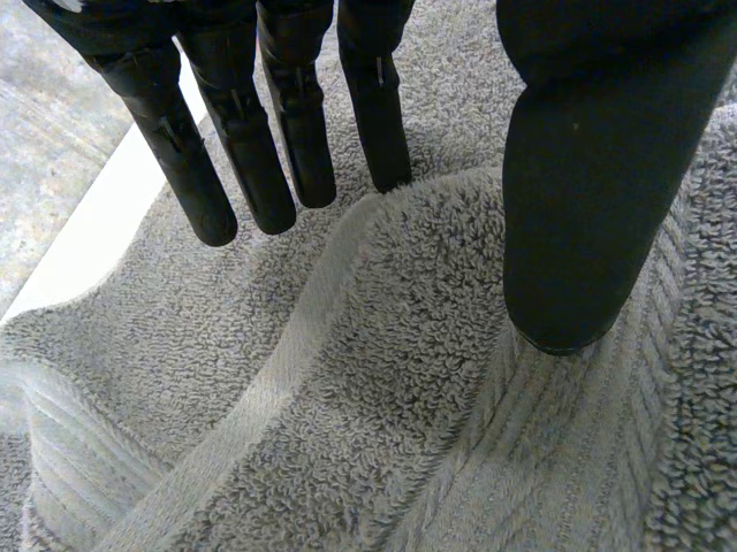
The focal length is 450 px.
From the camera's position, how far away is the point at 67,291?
0.412 metres

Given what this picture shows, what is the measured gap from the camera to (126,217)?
0.418 meters

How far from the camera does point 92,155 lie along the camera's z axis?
0.531 m

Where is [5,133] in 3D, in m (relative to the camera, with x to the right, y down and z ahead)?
(-0.382, -0.153, 0.470)

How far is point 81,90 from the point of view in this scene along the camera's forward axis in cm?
51.9

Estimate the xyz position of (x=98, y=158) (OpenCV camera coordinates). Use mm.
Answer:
(-323, -146, 535)

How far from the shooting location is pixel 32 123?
48.7 centimetres

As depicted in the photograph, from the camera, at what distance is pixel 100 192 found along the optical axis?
19.62 inches

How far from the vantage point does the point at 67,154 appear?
51.1 centimetres

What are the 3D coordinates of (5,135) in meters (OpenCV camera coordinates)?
(-0.382, -0.152, 0.470)

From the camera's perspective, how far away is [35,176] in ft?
1.611

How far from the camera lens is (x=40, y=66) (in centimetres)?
48.9
